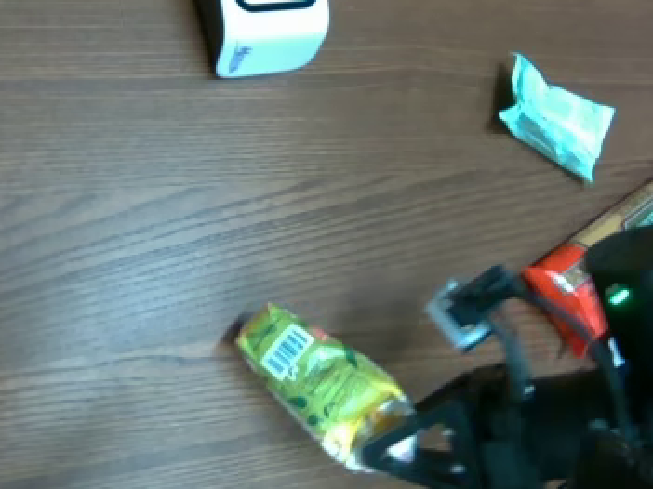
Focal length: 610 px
Query: In which lateral direction, left or right, does the barcode sit relative to the gripper?
Result: Right
Query: remaining end effector advance to the barcode?
Result: 26.8 cm
